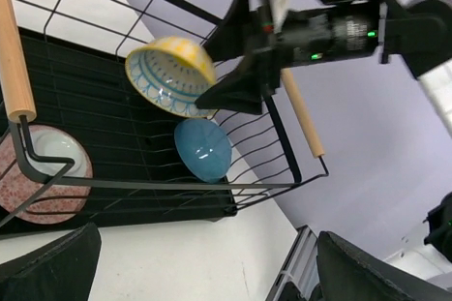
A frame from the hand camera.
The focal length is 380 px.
Hit the wooden handle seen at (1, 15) from its right side, as seen in the image: would it move toward the picture's middle?
No

Suppose the wooden handle and a cup placed at the exact middle of the image trade positions. Which way does the wooden handle travel, right or left?
Right

